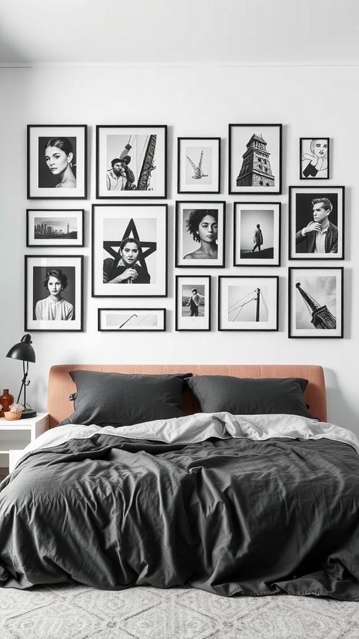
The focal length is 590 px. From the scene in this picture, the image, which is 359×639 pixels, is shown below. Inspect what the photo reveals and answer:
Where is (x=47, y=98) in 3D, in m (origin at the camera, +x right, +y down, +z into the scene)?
(-0.96, -1.60, 4.27)

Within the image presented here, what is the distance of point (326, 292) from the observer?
4.23m

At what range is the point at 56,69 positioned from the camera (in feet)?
14.0

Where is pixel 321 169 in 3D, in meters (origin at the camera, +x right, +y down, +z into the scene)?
(1.03, -1.08, 4.23)

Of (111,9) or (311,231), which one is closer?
(111,9)

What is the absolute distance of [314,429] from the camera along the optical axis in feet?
11.1

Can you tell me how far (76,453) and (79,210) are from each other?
207cm

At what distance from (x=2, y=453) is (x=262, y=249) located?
232 centimetres

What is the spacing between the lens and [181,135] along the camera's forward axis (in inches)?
167

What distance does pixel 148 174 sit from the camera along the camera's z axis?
13.9ft

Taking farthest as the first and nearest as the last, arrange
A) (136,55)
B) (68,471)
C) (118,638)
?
(136,55) > (68,471) > (118,638)

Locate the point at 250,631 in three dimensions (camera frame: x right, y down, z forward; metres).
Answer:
(0.25, 1.08, 2.04)

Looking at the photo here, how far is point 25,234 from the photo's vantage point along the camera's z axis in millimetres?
4273

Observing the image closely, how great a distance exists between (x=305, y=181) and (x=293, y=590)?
2.89 m

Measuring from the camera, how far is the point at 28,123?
168 inches

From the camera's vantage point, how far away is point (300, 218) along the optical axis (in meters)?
4.24

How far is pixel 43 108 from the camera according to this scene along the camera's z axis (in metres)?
4.27

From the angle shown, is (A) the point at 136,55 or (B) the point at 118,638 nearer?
(B) the point at 118,638

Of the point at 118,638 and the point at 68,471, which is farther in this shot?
the point at 68,471

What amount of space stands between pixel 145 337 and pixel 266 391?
3.30ft

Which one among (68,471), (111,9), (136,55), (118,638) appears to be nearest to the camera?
(118,638)

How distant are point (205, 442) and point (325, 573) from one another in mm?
1037

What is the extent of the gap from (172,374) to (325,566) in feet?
6.38
